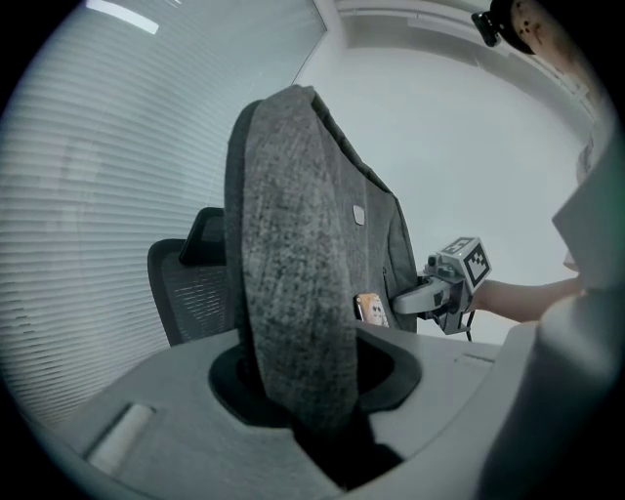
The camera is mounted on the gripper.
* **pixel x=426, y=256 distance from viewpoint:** 23 in.
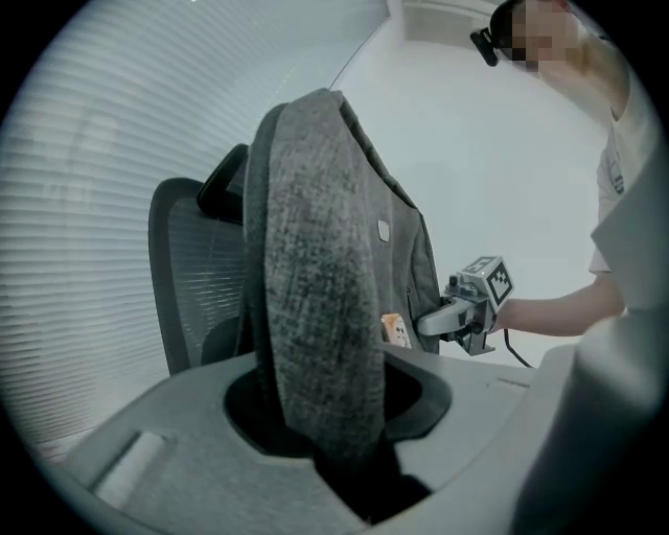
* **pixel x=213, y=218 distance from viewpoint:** 11 in.
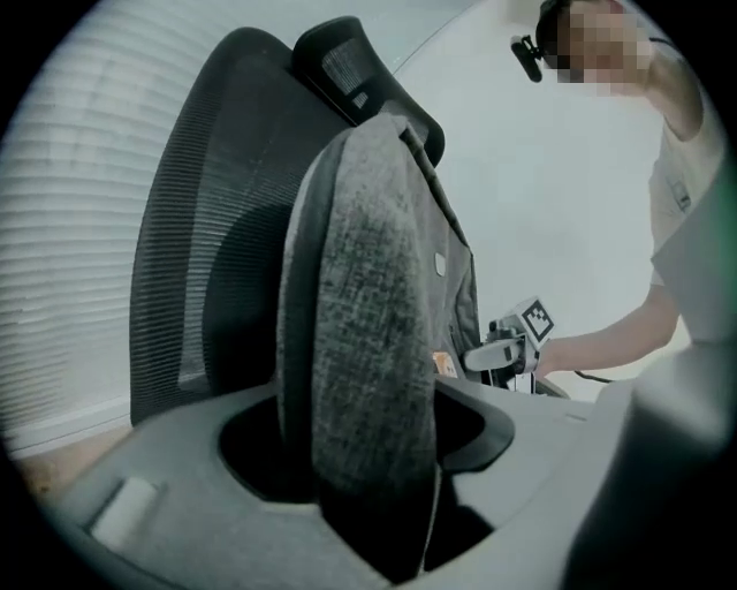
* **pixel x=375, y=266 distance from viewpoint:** 3 in.
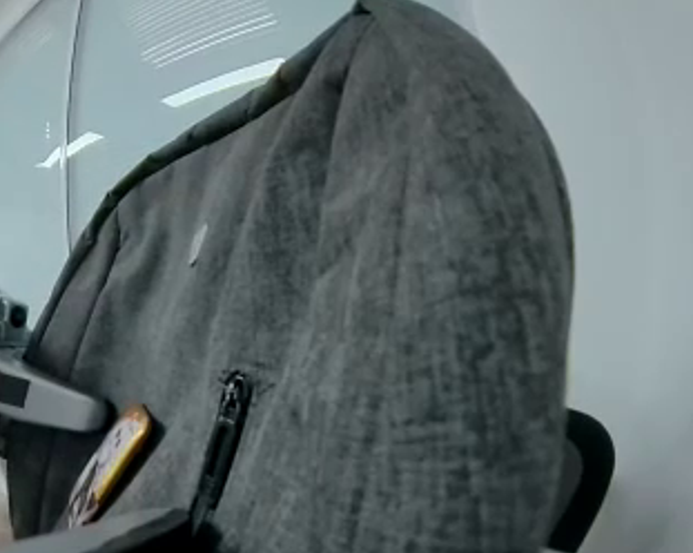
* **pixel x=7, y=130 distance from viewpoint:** 36 in.
